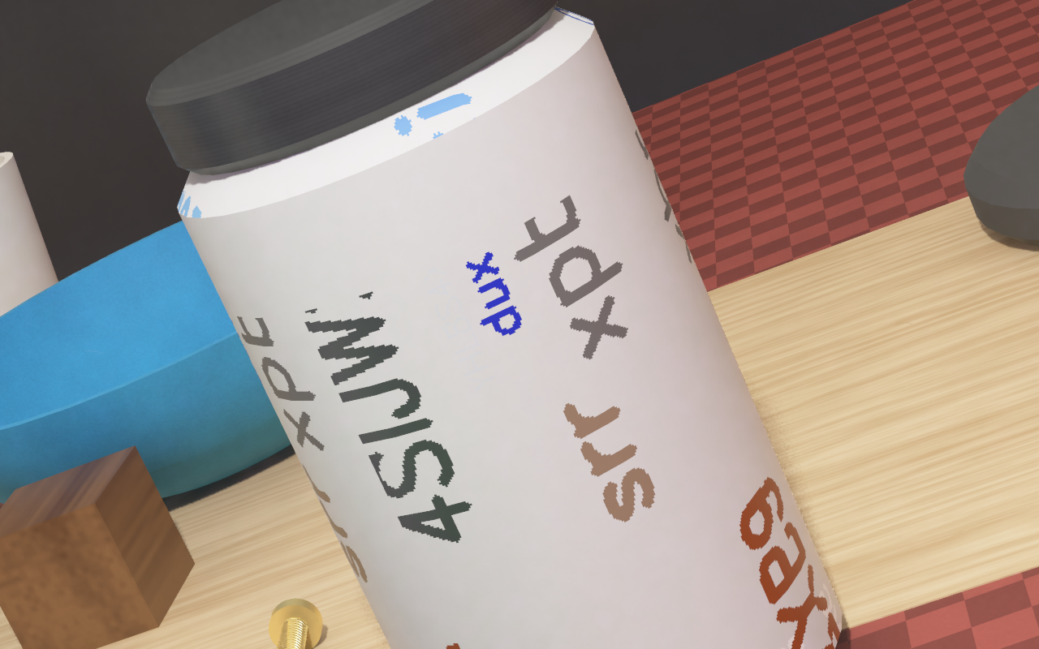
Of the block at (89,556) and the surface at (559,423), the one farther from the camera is the block at (89,556).
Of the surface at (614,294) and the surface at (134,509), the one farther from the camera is the surface at (134,509).
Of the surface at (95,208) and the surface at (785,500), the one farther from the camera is the surface at (95,208).
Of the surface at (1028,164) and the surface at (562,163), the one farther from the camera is the surface at (1028,164).
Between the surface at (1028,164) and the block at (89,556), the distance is 9.4 inches.
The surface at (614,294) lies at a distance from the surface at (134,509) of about 9.4 inches.
